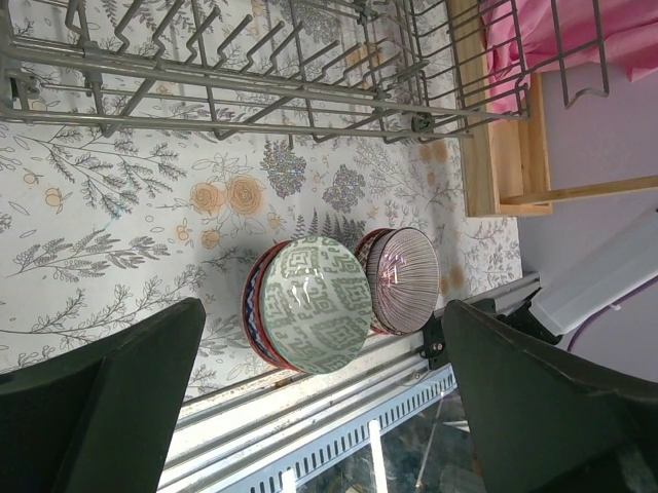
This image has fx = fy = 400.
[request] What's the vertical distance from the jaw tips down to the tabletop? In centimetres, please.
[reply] 24.2
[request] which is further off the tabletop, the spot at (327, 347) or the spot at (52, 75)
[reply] spot at (327, 347)
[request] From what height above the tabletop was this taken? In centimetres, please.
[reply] 35.8
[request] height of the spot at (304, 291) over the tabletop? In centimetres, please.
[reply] 4.2
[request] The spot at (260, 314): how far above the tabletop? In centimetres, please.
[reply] 8.2
